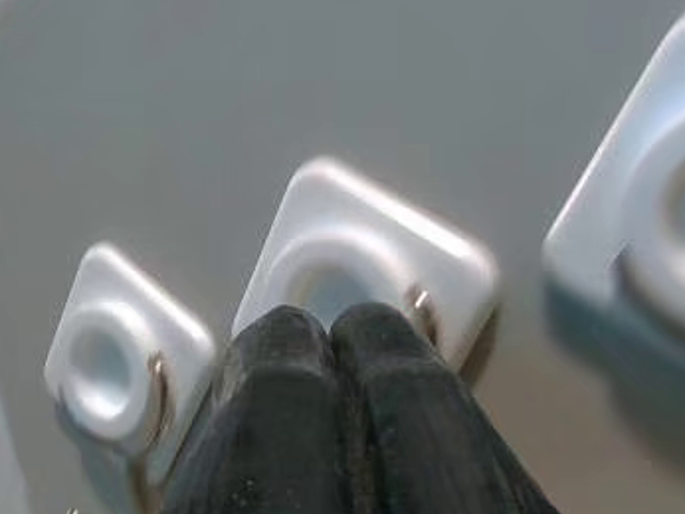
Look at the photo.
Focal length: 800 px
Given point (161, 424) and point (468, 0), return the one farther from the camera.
Of point (161, 424) and point (468, 0), the more distant from the viewpoint is point (161, 424).

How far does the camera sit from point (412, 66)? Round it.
By my estimate, point (412, 66) is 14 cm from the camera.

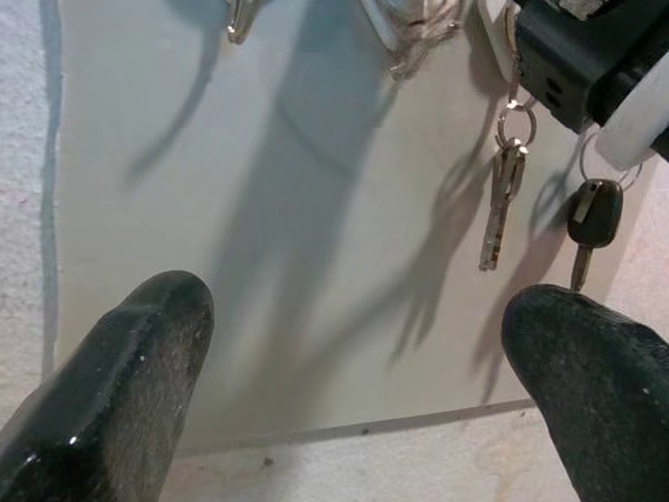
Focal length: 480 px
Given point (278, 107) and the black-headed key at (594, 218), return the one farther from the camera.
Of point (278, 107) and the black-headed key at (594, 218), the more distant from the viewpoint is the black-headed key at (594, 218).

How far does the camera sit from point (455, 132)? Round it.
By my estimate, point (455, 132) is 21 cm from the camera.

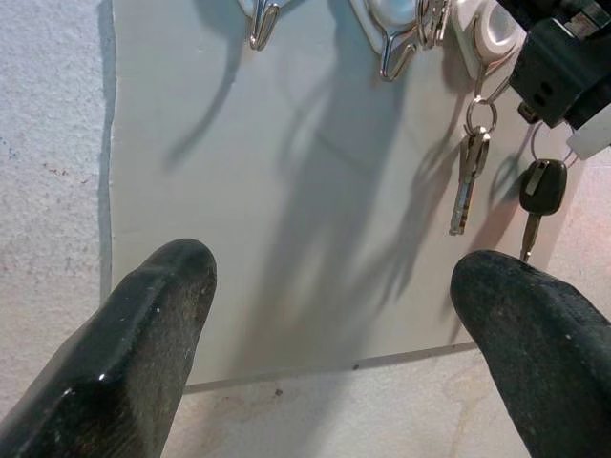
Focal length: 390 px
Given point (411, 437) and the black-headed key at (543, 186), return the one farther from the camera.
Of point (411, 437) and the black-headed key at (543, 186), the more distant from the viewpoint is point (411, 437).

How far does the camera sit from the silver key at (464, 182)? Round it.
By my estimate, the silver key at (464, 182) is 22 cm from the camera.

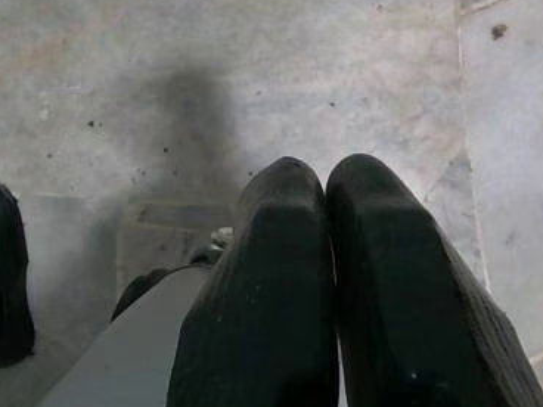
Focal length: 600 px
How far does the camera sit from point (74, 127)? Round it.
By my estimate, point (74, 127) is 67 cm from the camera.

